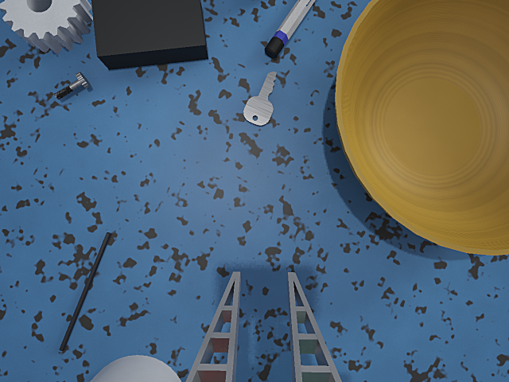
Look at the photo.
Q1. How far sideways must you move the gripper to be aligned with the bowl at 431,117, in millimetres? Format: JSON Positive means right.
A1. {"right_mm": 123}

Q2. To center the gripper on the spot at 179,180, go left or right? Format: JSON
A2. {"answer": "left"}

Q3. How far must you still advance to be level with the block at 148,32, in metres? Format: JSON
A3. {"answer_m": 0.162}

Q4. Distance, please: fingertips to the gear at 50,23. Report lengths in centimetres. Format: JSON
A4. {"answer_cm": 22.2}

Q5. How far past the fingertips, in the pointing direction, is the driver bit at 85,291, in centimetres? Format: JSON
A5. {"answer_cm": 4.8}

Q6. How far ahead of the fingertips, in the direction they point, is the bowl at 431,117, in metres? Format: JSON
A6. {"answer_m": 0.148}

